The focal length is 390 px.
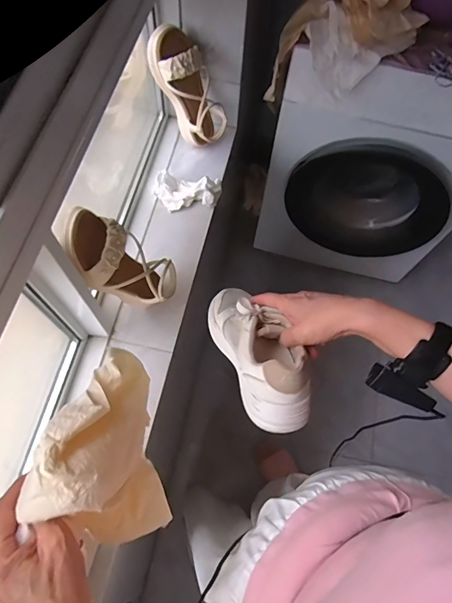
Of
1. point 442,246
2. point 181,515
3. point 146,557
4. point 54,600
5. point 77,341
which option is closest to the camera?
point 54,600

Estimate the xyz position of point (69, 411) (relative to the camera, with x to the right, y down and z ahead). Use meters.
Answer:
(-0.141, 0.098, 0.348)

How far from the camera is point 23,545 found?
0.320m

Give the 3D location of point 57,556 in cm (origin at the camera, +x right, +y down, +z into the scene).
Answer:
(-13.9, 21.1, 32.2)

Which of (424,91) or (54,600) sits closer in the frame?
(54,600)

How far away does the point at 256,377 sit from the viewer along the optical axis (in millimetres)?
457

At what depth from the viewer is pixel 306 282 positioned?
153.6 centimetres

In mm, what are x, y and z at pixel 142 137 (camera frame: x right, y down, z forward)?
(-206, -404, 955)

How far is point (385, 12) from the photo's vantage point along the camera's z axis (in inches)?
29.82

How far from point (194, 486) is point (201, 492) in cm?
2.9

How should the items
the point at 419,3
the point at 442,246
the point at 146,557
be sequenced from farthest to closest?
the point at 442,246 → the point at 146,557 → the point at 419,3

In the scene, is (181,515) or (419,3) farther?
(181,515)

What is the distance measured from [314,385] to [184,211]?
2.685ft

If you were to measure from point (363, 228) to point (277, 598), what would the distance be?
1.092m

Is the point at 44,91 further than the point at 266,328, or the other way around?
the point at 266,328

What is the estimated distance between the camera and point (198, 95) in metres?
0.829

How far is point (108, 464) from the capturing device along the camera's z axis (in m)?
0.350

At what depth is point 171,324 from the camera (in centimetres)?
77.6

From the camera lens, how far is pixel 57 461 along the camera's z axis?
32.0 centimetres

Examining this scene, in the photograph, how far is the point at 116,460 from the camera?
36.0cm

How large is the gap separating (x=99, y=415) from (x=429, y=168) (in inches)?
39.54

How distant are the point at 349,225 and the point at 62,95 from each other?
3.290 feet

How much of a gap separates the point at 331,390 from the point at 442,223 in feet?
2.093
